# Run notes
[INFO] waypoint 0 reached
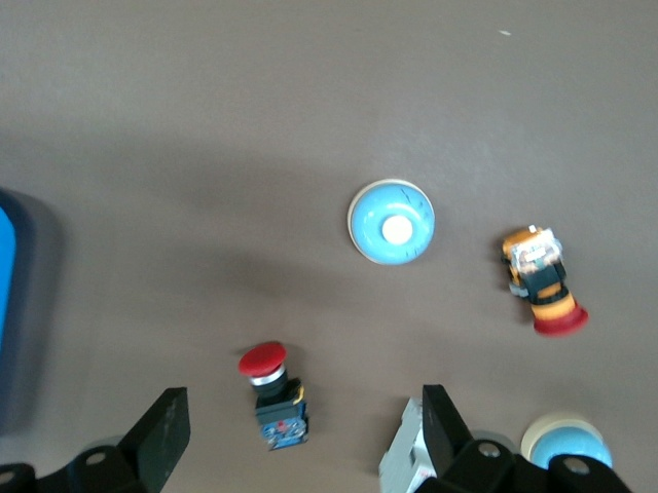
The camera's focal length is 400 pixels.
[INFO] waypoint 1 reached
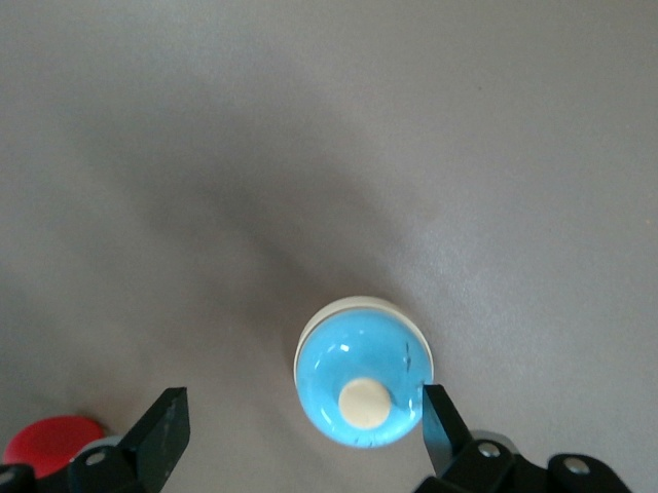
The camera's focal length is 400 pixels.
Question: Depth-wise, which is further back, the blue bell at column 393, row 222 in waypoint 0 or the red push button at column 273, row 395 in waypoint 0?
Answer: It would be the red push button.

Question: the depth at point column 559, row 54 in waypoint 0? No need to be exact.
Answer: I'd say 28 centimetres.

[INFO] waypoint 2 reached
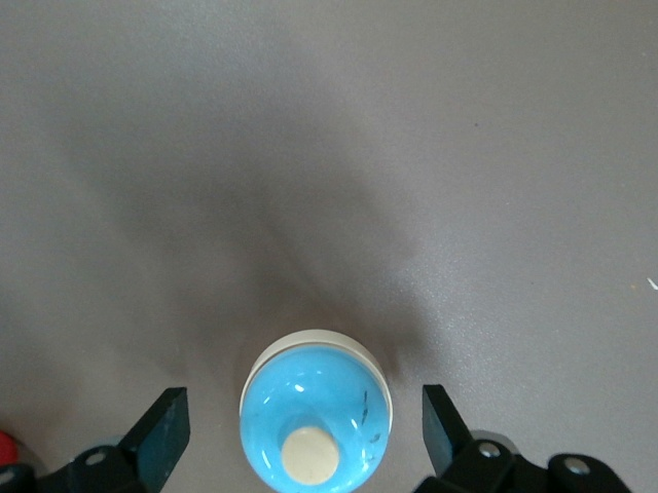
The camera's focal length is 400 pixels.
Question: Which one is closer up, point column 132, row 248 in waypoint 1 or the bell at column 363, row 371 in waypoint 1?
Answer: The bell at column 363, row 371 in waypoint 1 is nearer.

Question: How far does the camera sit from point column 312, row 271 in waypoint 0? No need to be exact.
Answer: It's about 32 centimetres away.

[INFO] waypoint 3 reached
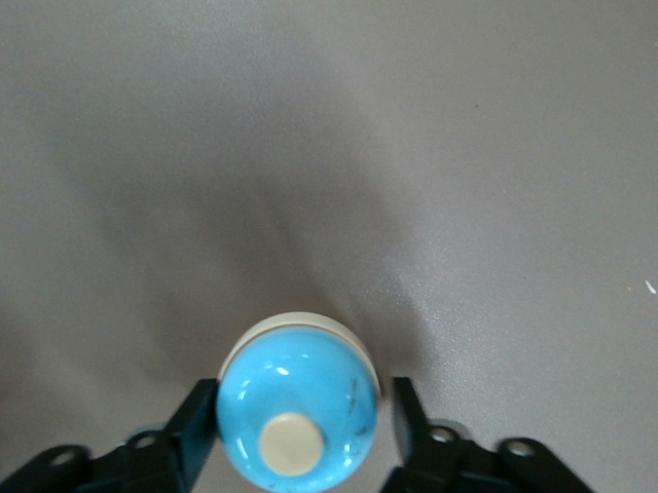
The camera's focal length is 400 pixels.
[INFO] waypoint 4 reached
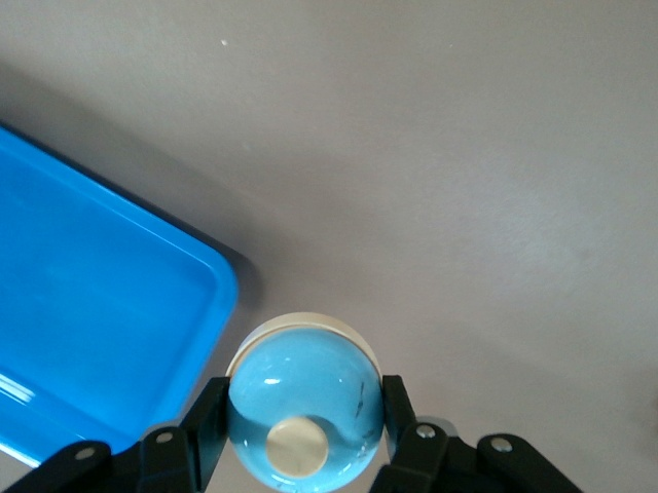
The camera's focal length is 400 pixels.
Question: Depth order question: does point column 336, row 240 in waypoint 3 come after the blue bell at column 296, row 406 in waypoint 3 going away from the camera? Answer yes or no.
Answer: yes

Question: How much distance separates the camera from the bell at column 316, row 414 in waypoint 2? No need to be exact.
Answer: Maybe 14 centimetres.

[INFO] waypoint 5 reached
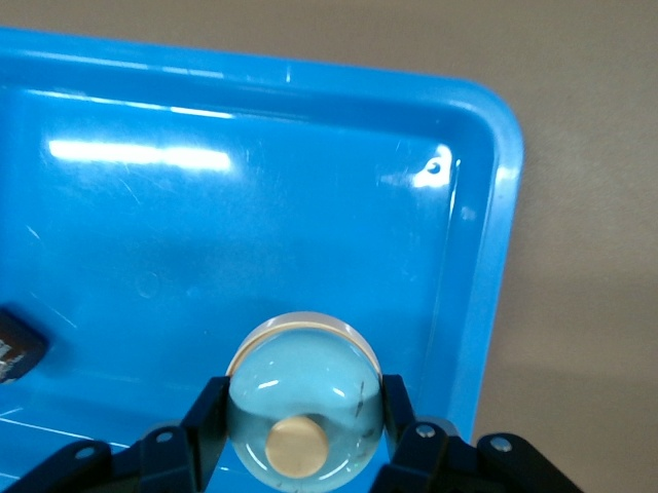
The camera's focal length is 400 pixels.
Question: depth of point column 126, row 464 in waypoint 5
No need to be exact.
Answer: It's roughly 11 centimetres from the lens.

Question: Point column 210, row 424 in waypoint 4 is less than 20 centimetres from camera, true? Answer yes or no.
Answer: yes

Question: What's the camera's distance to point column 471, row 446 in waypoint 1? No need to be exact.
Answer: Roughly 11 centimetres.

